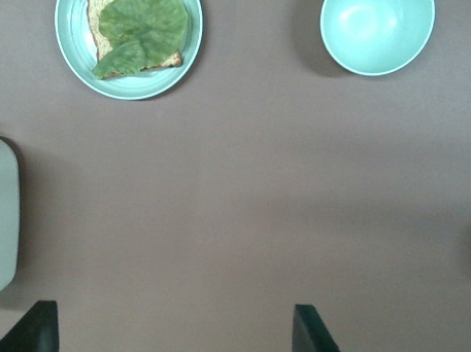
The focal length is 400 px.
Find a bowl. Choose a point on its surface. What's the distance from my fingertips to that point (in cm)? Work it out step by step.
Where the fingertips would meet: at (176, 326), depth: about 16.4 cm
Bowl: at (377, 8), depth: about 51.6 cm
Forward = object depth - fingertip depth = 51.6 - 16.4 = 35.2 cm
Right of the fingertips: about 24.0 cm
Down from the fingertips: about -28.0 cm
Distance = sqrt(forward^2 + right^2 + down^2) = sqrt(35.2^2 + 24.0^2 + (-28.0)^2) = 51.0 cm
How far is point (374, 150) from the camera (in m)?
0.570
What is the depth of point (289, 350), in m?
0.649
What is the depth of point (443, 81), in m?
0.544
